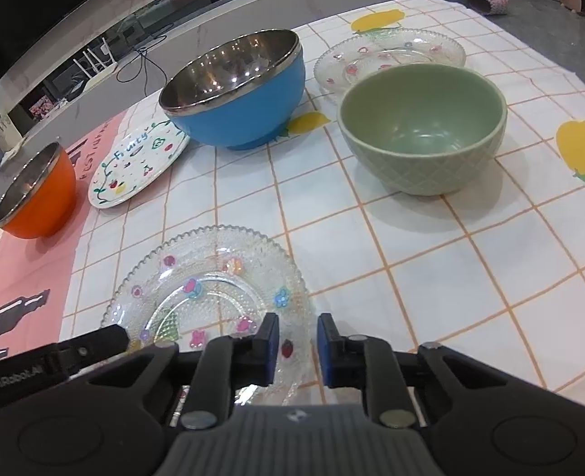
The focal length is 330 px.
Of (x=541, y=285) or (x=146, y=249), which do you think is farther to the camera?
(x=146, y=249)

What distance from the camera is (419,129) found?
0.214 meters

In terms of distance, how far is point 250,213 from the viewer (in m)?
0.243

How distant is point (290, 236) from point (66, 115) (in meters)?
1.703

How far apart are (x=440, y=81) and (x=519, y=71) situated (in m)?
0.143

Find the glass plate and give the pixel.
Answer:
(214, 294)

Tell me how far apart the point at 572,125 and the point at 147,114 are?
1.670ft

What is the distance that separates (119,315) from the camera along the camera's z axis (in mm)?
210

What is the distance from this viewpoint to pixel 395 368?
3.00 inches

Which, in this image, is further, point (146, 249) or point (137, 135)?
point (137, 135)

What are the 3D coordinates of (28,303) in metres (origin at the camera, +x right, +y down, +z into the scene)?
(-0.296, 0.072, 0.290)

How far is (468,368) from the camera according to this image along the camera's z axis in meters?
0.072

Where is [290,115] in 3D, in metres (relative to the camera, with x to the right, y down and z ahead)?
(-0.002, -0.103, 0.274)

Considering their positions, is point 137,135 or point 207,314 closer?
point 207,314

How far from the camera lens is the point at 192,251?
228 millimetres

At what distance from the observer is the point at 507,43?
0.281m

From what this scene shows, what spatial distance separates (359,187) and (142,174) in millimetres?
230

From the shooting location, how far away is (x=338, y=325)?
172mm
